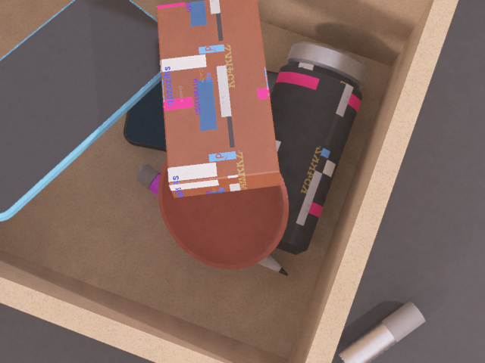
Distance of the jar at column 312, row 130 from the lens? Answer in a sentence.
The camera depth at the jar at column 312, row 130 is 520 mm.
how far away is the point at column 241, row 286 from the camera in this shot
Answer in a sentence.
In this image, the depth of the point at column 241, row 286 is roughly 576 mm.
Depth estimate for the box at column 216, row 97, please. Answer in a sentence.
The estimated depth of the box at column 216, row 97 from the camera is 440 mm.
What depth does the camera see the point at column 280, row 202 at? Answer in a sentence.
The distance from the camera to the point at column 280, row 202 comes out to 494 mm.
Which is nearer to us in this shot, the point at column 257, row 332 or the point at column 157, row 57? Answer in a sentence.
Depth-wise, of the point at column 257, row 332 and the point at column 157, row 57, the nearer is the point at column 157, row 57.
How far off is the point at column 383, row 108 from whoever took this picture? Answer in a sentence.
The estimated depth of the point at column 383, row 108 from the camera is 523 mm.
